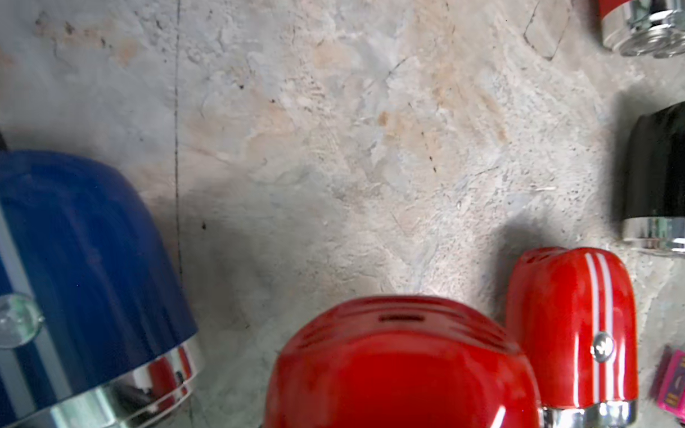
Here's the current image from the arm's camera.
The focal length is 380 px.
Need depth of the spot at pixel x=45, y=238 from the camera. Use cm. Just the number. 9.6
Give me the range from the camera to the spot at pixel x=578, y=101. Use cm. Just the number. 16.6
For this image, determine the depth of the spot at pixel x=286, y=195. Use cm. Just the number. 13.6
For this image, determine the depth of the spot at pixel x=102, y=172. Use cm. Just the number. 11.1
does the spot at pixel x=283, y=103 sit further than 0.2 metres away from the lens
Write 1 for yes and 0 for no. 0
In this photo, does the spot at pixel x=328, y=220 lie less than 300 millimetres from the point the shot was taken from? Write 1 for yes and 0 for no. 1
